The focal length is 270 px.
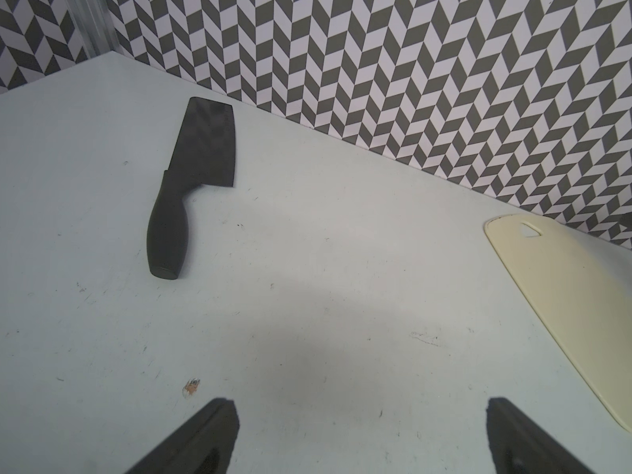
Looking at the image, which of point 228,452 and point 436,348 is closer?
point 228,452

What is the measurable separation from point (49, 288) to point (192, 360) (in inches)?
4.79

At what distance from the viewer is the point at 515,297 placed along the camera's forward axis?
327mm

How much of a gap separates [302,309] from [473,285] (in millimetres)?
223

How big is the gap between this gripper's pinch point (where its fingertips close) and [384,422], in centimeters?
15.2

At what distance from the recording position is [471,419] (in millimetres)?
223

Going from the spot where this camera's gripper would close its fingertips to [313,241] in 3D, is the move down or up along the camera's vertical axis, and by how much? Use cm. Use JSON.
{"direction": "up", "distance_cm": 4.6}

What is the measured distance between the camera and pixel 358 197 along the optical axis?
38.4 centimetres

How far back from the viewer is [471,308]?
30.0 cm

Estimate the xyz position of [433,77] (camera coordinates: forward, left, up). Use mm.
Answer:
(376, -171, 216)

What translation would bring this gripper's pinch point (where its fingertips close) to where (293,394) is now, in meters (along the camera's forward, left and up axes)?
(0.113, 0.022, -0.063)

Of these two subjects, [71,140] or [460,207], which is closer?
[71,140]

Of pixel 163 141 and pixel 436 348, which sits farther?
pixel 163 141

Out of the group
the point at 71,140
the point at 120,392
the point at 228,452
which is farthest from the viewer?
the point at 71,140

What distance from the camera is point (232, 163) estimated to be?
35.9 centimetres

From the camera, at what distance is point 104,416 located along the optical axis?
17.6 centimetres

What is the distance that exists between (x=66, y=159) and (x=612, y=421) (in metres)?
0.620

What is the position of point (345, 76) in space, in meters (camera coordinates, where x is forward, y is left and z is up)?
(0.403, -0.045, 0.228)

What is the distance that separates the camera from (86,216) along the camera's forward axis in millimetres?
261

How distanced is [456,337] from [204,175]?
334 millimetres

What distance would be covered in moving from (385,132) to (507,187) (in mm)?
240

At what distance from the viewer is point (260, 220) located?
0.312 m

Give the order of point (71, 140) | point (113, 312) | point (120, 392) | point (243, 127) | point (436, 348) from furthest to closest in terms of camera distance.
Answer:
point (243, 127) > point (71, 140) > point (436, 348) > point (113, 312) > point (120, 392)

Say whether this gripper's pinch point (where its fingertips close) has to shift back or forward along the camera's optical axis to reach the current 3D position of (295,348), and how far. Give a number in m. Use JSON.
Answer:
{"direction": "forward", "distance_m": 0.135}

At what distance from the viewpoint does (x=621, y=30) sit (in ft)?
0.967

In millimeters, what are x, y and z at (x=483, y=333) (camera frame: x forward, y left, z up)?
(282, -186, -99)

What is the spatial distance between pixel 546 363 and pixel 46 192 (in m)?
0.533
